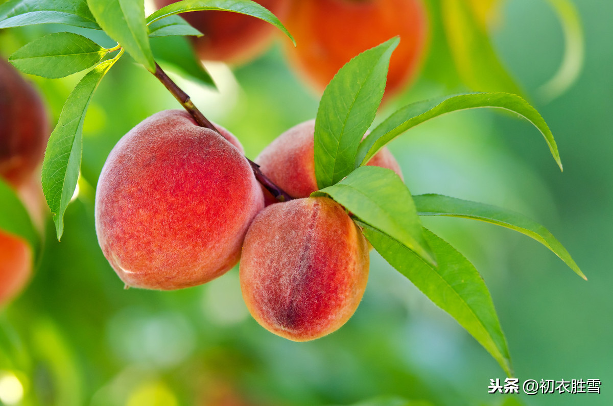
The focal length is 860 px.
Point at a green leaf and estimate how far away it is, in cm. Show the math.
Location: (450, 106)
Edges: (360, 143), (537, 112)
Apparent span = √((537 - 360)² + (143 - 112)²) = 180 px
Real span ≈ 7.1 cm
Distance from the camera = focal length × real span / apparent span = 860 × 7.1 / 180 = 33.9 cm
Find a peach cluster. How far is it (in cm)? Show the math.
Location: (227, 220)
Edges: (102, 169), (364, 280)
Apparent span = √((364 - 102)² + (280 - 169)²) = 285 px
Real span ≈ 11.6 cm
Distance from the camera = focal length × real span / apparent span = 860 × 11.6 / 285 = 35.0 cm
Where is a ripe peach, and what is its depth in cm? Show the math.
Location: (173, 204)
Edges: (154, 288), (193, 120)
Apparent span = √((193 - 154)² + (288 - 120)²) = 172 px
Real span ≈ 7.0 cm
Distance from the camera = focal length × real span / apparent span = 860 × 7.0 / 172 = 35.0 cm
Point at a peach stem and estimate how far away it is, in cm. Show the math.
Location: (208, 124)
Edges: (156, 70), (288, 200)
Apparent span = √((288 - 156)² + (200 - 70)²) = 185 px
Real span ≈ 8.0 cm
Distance from the camera = focal length × real span / apparent span = 860 × 8.0 / 185 = 37.2 cm
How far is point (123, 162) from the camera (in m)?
0.351
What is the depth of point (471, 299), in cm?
32.2
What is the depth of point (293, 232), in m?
0.344
